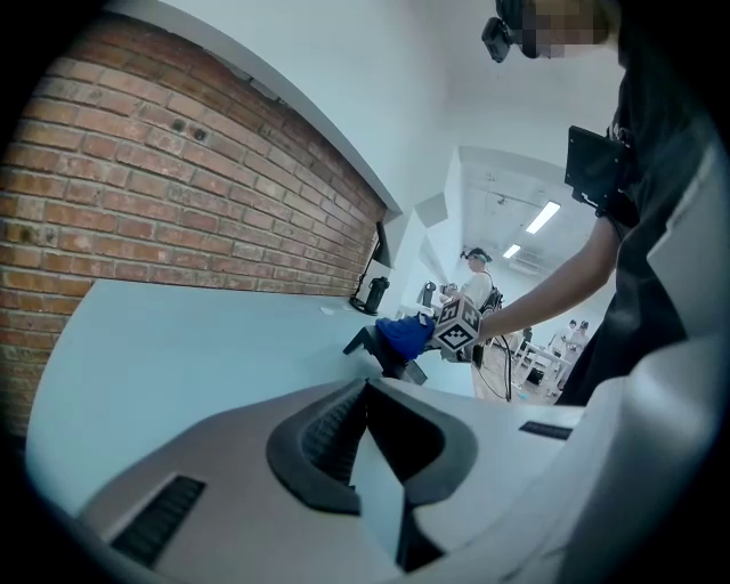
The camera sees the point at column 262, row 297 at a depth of 594 millimeters.
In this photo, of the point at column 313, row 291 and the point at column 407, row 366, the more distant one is the point at column 313, row 291.
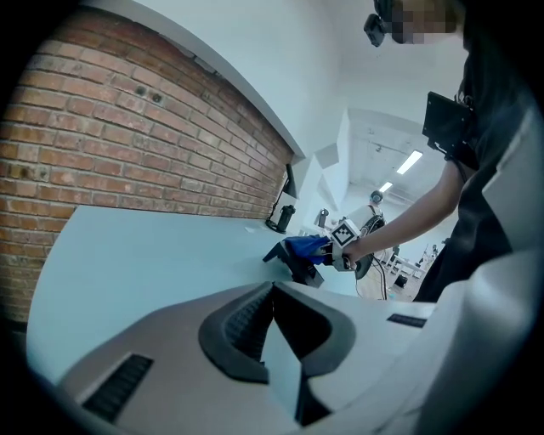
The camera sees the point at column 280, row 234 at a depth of 895 millimeters.
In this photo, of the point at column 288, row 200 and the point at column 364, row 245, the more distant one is the point at column 288, row 200.
